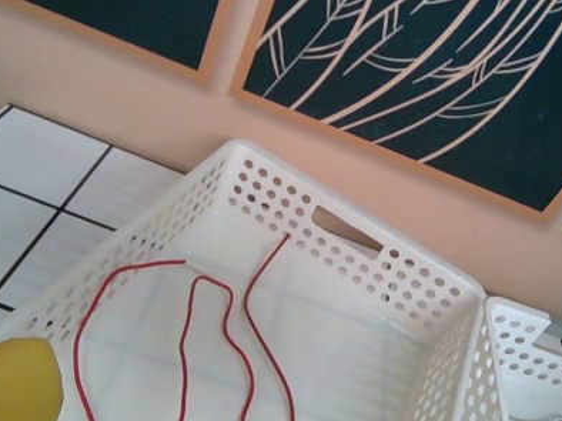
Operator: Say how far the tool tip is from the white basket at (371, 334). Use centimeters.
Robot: 41.2 cm, roughly.
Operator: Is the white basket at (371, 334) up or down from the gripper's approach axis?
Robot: It's down in the gripper's frame.
